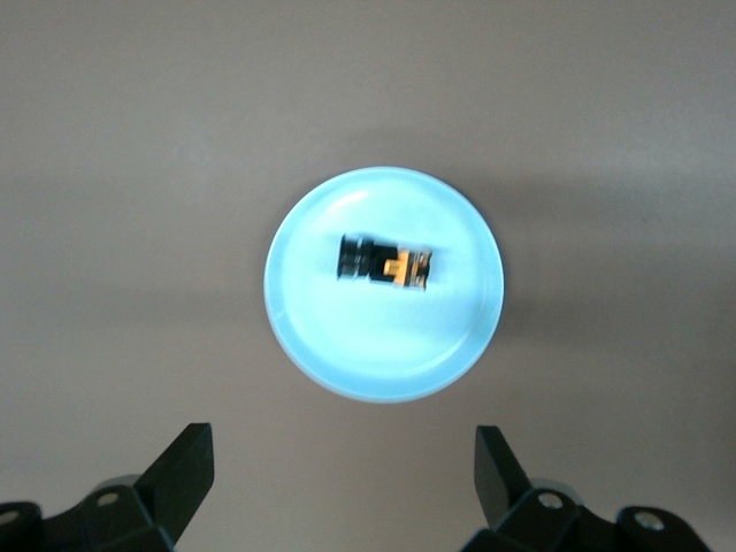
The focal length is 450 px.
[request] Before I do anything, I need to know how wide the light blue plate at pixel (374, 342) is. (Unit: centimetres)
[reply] Best guess: 18.5 centimetres.
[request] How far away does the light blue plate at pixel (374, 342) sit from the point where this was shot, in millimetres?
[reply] Depth: 367 millimetres.
